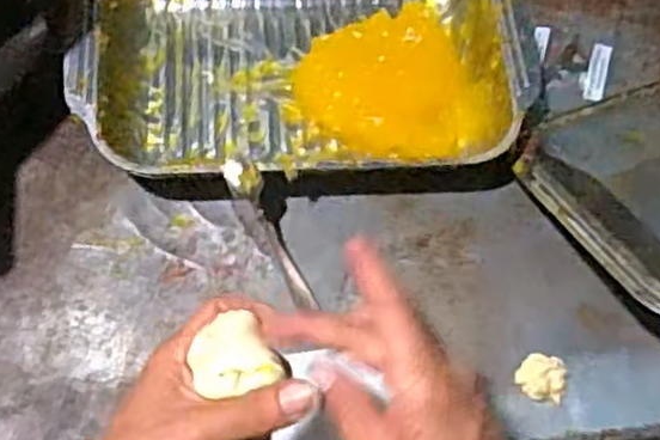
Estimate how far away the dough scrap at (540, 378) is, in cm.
70.1
